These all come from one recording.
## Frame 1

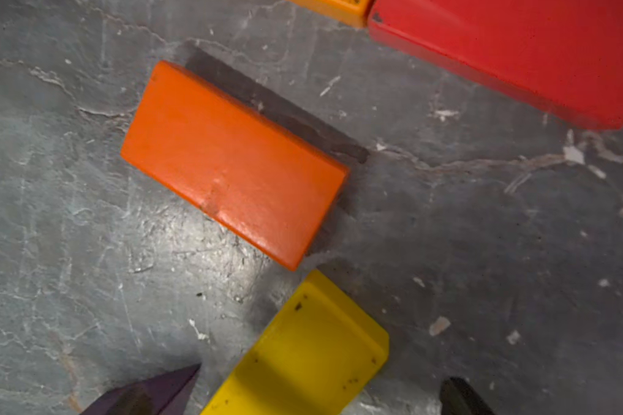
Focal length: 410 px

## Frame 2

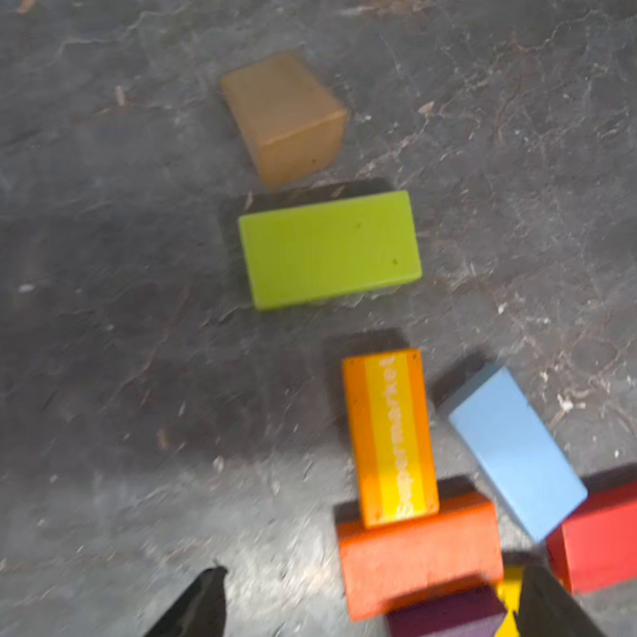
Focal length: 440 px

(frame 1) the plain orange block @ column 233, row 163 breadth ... 0.029 m
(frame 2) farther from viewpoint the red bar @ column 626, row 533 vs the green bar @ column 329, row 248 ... the red bar
